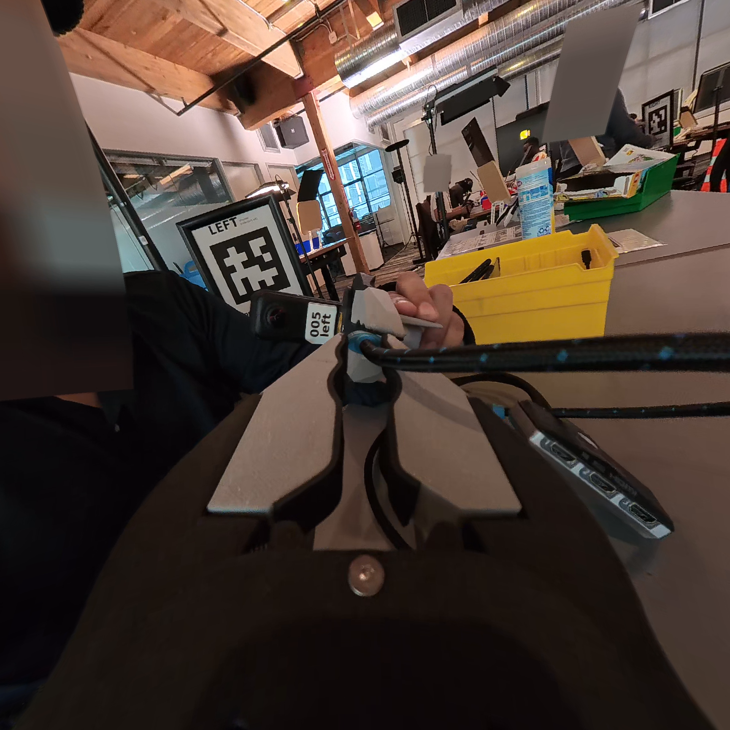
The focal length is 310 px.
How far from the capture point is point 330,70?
4.301 metres

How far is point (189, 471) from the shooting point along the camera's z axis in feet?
0.233

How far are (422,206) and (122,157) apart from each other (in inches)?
136.46

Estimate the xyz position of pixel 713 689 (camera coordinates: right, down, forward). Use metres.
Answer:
(0.145, 0.135, 0.128)

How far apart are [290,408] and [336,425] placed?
0.60 inches

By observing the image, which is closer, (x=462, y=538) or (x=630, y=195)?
(x=462, y=538)

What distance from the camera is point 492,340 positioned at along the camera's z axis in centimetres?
43.5

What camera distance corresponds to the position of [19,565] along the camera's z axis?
0.252m

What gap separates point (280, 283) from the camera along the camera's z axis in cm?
79.3

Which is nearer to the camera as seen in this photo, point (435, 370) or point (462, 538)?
point (462, 538)

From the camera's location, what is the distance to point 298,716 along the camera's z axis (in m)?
0.037

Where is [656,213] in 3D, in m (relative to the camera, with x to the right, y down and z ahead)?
(0.772, -0.403, 0.813)

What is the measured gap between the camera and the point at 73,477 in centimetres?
29.0

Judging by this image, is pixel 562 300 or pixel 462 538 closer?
pixel 462 538

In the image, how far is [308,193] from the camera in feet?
7.734

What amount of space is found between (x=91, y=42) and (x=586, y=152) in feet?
15.109

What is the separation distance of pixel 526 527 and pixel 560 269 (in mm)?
373

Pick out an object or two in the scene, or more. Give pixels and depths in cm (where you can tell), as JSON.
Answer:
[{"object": "black braided cable", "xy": [553, 355]}, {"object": "HDMI switch", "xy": [592, 474], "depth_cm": 17.2}, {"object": "thinner braided cable", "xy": [632, 411]}, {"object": "yellow bin", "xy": [533, 292], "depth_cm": 37.5}, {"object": "white tub", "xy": [533, 197], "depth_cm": 83.0}, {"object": "grey table", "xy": [671, 284], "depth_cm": 44.5}]
